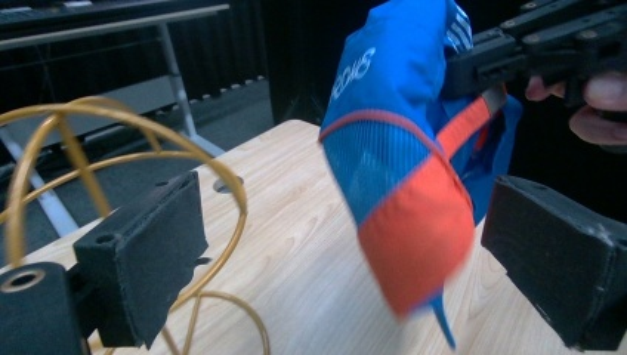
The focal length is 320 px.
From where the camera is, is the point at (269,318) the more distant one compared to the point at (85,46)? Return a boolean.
False

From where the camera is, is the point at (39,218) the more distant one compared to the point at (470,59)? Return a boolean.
True

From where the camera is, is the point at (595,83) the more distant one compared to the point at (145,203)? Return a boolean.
True

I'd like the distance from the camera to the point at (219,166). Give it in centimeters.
17.8 cm.

